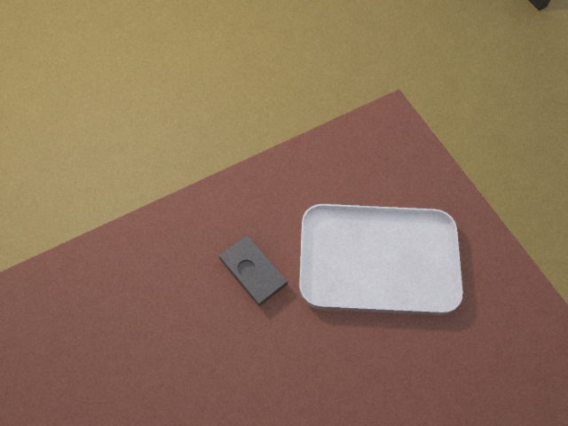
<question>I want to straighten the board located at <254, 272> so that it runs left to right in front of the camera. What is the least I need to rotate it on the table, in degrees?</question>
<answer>50</answer>
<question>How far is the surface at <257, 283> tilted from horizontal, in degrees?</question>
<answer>0</answer>
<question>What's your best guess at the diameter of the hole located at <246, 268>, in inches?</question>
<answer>1</answer>
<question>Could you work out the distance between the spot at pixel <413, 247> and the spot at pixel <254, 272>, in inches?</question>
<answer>8</answer>
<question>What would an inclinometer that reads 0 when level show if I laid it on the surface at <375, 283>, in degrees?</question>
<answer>0</answer>
